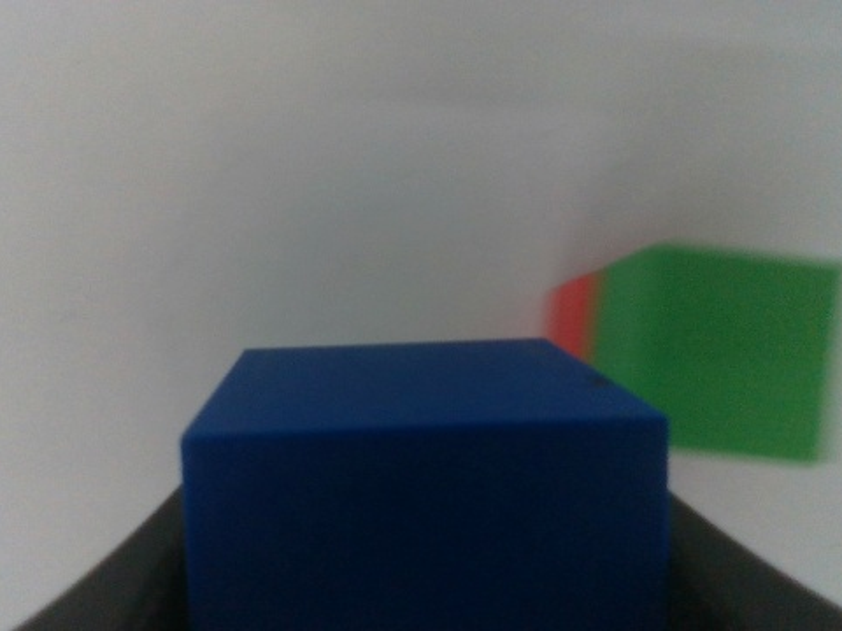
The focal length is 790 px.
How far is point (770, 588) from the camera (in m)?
0.080
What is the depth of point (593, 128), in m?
0.295
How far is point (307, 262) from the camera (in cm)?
29.0
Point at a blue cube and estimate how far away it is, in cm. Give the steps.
Position in the image: (428, 479)
Opposite edges: (185, 485), (665, 485)
Size in the image = 665 - 185 = 480 px
Real size ≈ 5.5 cm
Depth = focal length × real size / size in the image = 790 × 5.5 / 480 = 9.1 cm
